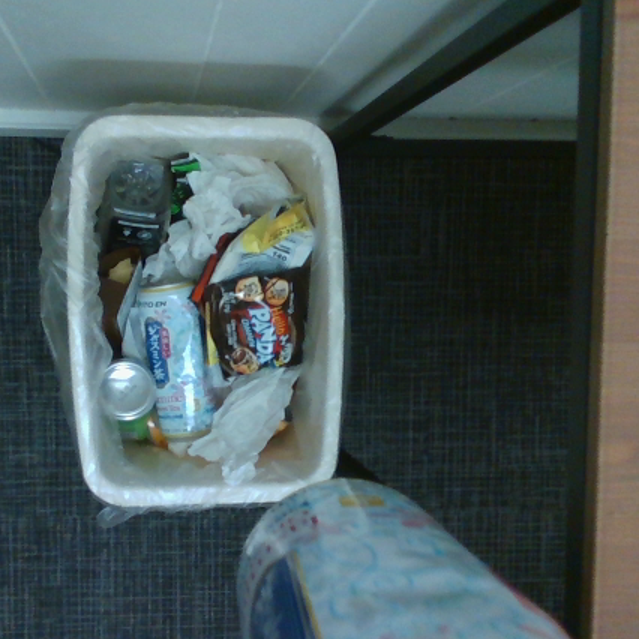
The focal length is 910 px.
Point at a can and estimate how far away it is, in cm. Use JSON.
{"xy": [171, 321], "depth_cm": 68.7}
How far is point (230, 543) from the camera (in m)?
0.87
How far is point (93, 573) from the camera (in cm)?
86.3
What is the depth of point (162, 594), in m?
0.87
